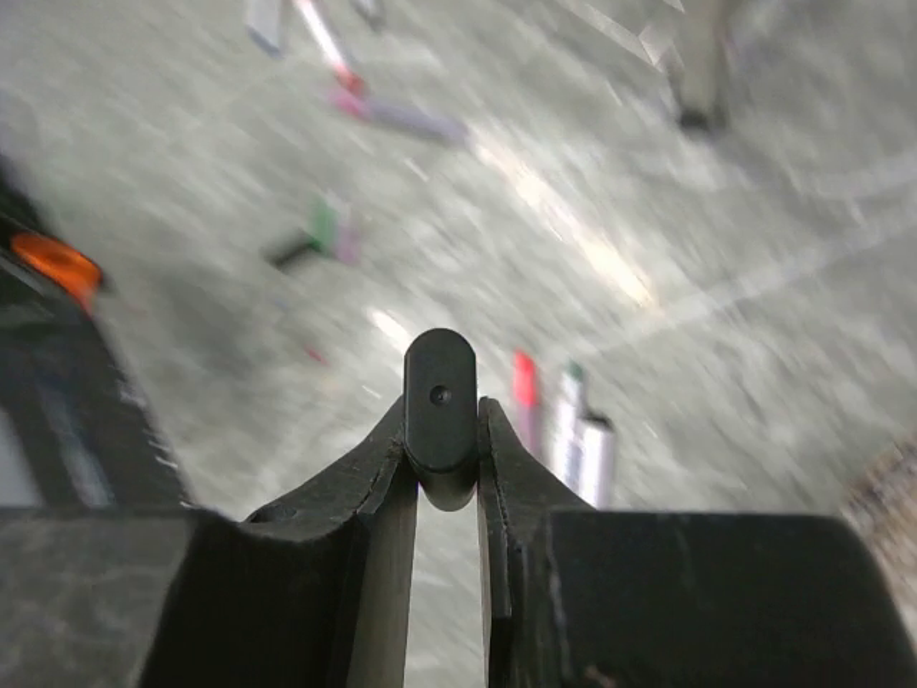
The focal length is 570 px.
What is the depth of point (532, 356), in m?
0.301
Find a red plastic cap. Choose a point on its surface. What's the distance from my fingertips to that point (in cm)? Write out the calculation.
Where the fingertips would meet: at (448, 411), depth: about 14.9 cm
Red plastic cap: at (523, 379), depth: about 29.8 cm
Ahead = object depth - fingertip depth = 29.8 - 14.9 = 14.9 cm
Right of the fingertips: about 3.4 cm
Down from the fingertips: about 0.2 cm
Straight-line distance = sqrt(ahead^2 + right^2 + down^2) = sqrt(14.9^2 + 3.4^2 + 0.2^2) = 15.3 cm
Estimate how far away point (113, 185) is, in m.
0.451
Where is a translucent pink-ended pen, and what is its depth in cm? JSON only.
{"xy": [367, 108], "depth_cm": 36.7}
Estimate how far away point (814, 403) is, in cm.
25.0
